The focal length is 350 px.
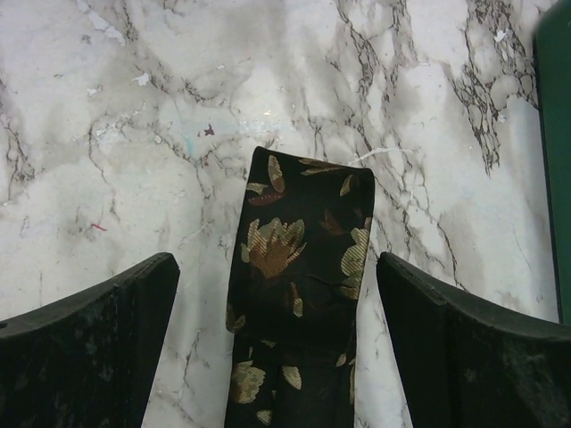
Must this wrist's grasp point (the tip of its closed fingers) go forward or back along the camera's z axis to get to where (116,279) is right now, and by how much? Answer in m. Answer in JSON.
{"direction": "back", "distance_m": 0.038}

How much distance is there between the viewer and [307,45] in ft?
0.679

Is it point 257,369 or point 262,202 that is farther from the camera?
point 257,369

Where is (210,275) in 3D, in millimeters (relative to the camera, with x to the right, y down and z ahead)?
(-42, 32, 188)

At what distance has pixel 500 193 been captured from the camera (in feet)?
0.698

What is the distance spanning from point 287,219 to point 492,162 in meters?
0.150

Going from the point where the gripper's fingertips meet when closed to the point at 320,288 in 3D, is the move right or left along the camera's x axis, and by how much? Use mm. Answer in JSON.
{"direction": "right", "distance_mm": 18}

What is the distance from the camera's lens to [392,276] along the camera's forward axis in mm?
127

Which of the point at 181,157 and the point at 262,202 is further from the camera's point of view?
the point at 181,157

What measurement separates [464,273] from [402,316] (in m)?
0.112

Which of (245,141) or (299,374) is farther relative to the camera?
(245,141)

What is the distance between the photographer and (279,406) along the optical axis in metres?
0.175

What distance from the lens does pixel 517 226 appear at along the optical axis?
212 mm

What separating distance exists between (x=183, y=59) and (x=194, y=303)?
0.137m

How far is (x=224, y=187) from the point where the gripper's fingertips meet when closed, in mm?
64

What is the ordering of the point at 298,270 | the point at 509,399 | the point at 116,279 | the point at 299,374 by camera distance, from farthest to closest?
the point at 299,374
the point at 298,270
the point at 116,279
the point at 509,399

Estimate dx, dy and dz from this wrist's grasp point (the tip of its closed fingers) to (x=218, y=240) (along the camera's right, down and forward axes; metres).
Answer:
(-0.032, -0.007, 0.041)

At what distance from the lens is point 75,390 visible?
80mm

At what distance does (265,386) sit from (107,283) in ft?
0.344

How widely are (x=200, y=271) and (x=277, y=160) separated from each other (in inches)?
3.03

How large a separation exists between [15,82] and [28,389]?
0.186 m

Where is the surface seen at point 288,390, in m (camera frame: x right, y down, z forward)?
(0.000, 0.087, 0.173)

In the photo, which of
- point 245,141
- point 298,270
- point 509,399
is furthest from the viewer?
point 245,141

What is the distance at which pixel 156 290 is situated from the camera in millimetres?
127

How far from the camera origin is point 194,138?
0.194 m

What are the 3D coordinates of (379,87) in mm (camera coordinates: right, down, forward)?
(55, -78, 210)

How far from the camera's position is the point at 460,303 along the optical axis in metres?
0.087
